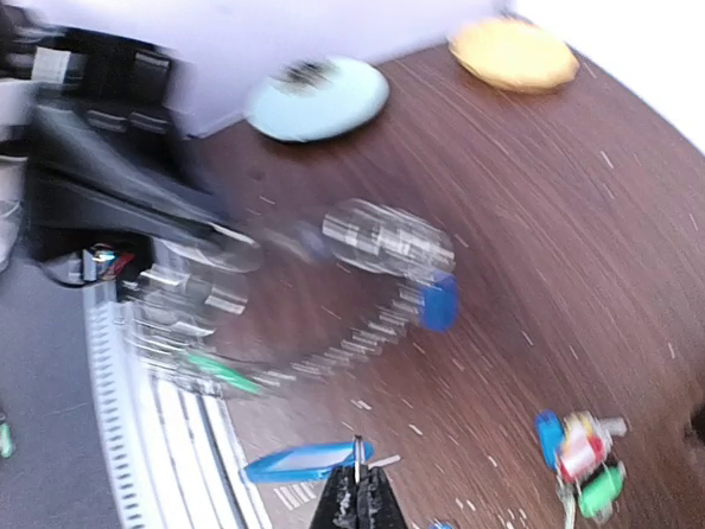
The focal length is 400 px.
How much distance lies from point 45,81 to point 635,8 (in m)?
0.682

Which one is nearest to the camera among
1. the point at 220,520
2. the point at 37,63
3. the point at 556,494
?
the point at 37,63

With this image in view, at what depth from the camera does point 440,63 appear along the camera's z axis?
22.62 inches

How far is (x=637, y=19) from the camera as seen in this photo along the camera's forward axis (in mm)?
415

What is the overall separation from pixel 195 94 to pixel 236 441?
0.528 m

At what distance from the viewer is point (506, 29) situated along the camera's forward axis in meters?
0.577

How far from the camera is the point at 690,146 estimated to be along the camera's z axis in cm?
42.2

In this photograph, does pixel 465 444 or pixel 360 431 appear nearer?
pixel 465 444

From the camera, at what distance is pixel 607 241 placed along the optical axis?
378 millimetres

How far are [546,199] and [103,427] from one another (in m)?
0.558

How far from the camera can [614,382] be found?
30.7 cm

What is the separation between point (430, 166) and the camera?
46.7 cm

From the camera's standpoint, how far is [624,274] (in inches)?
14.00

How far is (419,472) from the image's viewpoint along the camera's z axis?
0.304m

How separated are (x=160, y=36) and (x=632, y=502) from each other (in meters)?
0.798

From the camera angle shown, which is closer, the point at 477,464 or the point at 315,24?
the point at 477,464

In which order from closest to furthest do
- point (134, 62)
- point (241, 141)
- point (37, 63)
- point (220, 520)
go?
point (37, 63) < point (134, 62) < point (220, 520) < point (241, 141)

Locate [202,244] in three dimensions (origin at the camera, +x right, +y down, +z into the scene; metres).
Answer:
(-0.047, -0.006, 0.121)

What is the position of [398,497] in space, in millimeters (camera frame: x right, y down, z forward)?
(38, 194, 296)

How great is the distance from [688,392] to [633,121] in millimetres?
383

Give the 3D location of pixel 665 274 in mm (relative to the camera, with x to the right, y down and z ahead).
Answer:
(338, 10, 345)

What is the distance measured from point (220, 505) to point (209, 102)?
1.921 feet

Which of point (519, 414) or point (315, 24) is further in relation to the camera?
point (315, 24)
